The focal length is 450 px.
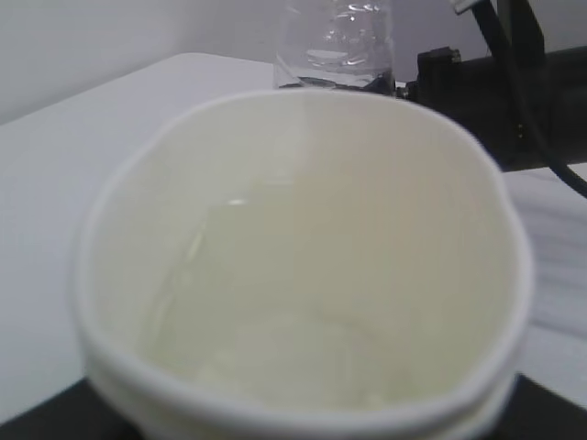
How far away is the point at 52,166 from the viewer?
1.035 feet

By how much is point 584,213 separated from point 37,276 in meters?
0.323

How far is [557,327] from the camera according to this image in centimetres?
20.9

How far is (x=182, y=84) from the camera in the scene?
1.550 ft

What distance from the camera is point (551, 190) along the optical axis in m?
0.318

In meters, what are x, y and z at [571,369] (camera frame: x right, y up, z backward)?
(0.116, -0.069, -0.190)

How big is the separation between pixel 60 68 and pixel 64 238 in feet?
0.812

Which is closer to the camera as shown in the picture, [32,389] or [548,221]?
[32,389]

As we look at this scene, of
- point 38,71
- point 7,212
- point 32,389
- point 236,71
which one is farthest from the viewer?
point 236,71

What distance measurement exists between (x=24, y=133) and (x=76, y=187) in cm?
10.6

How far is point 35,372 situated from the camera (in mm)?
177

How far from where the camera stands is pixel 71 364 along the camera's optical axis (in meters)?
0.180

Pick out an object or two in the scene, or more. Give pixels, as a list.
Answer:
- bottle (335, 46)

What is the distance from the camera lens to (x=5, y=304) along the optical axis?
20.6cm

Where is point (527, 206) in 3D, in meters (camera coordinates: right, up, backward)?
(0.153, -0.001, -0.297)

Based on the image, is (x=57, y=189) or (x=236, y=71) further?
(x=236, y=71)

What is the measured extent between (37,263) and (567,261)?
0.922 ft

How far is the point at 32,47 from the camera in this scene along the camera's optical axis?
39.6 centimetres
